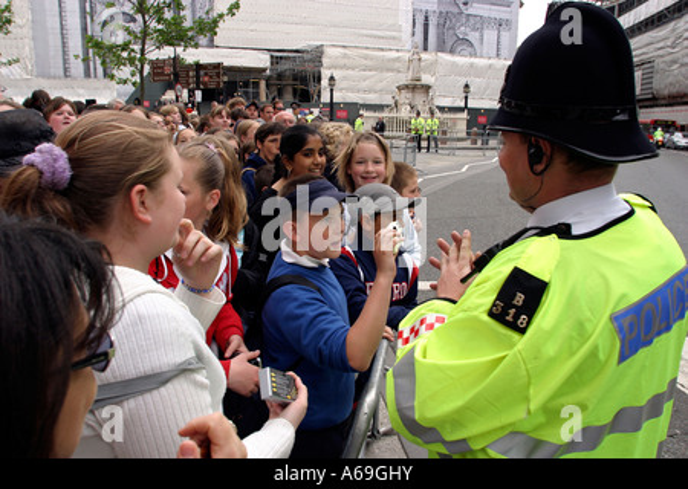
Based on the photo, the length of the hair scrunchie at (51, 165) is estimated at 0.1 m.
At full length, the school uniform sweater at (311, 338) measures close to 0.5 m.
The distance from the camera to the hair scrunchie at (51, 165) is 1.6 m.
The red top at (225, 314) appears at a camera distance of 2.3 m.
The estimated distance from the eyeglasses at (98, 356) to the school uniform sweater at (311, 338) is 0.7 m.
